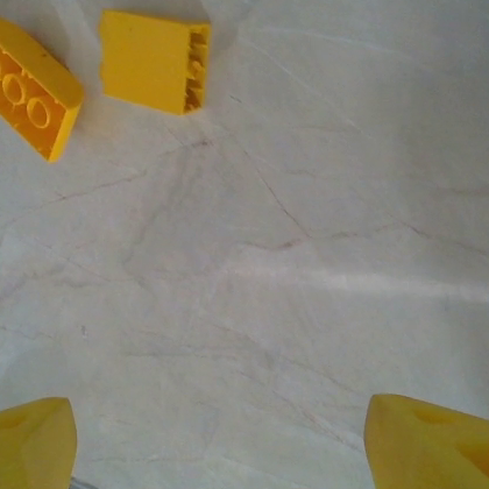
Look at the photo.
the yellow lego at x=155, y=58 z distance from camera: 16.4 cm
width of the yellow lego at x=155, y=58: 4.1 cm
